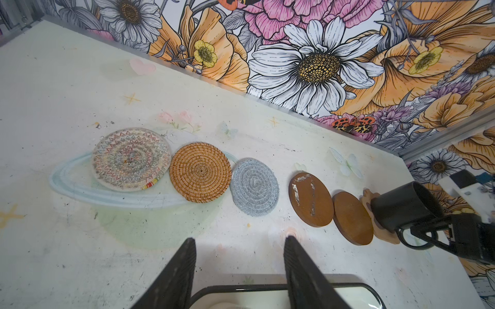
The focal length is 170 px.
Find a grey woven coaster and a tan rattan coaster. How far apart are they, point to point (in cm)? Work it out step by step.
Grey woven coaster: pixel (254, 186), depth ≈ 33.4 cm
Tan rattan coaster: pixel (200, 171), depth ≈ 30.7 cm
Gap in the image plane ≈ 10.2 cm
Depth gap = 33.4 - 30.7 = 2.7 cm
Distance = √(gap in the image plane² + depth gap²) = √(10.2² + 2.7²) = 10.6 cm
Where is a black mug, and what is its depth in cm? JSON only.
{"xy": [404, 204], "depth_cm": 37.6}
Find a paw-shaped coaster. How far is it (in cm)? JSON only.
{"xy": [371, 195], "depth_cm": 46.7}
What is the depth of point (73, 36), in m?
0.353
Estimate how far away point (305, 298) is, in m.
0.070
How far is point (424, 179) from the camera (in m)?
0.657
